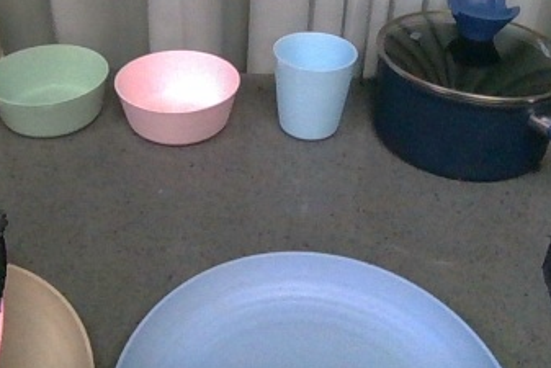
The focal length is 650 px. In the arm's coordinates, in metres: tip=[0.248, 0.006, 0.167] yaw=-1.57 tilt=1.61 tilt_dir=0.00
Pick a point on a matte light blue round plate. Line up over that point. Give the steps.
Matte light blue round plate: at (303, 365)
Where the gripper would land: below the image
Offset right in the image ≈ 0.034 m
Offset up in the image ≈ 0.188 m
Image right, in the arm's axes = (cos(yaw), sin(yaw)) = (cos(-1.57), sin(-1.57)) = (0.001, -1.000)
Image up, in the arm's axes = (-sin(yaw), cos(yaw)) = (1.000, 0.001)
Move = offset right × image right + offset up × image up = 0.034 × (0.001, -1.000) + 0.188 × (1.000, 0.001) = (0.188, -0.034) m
Target = tip + move = (0.248, 0.006) + (0.188, -0.034) = (0.436, -0.028) m
Length of the move = √(0.188² + (-0.034)²) = 0.191 m
Lined up before moving (within 0.02 m)? 0.191 ≥ 0.02, so no
